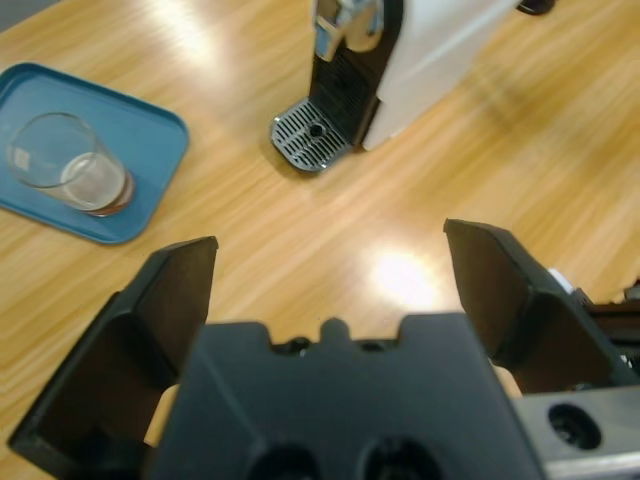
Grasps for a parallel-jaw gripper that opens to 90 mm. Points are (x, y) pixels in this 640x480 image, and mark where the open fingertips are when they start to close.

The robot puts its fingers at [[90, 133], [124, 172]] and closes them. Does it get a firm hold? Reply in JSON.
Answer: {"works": false, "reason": "finger_hits_object"}

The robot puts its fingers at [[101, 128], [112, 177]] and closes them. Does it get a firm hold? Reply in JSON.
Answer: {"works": false, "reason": "finger_hits_object"}

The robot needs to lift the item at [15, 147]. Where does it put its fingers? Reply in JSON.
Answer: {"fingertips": [[50, 206], [106, 137]]}

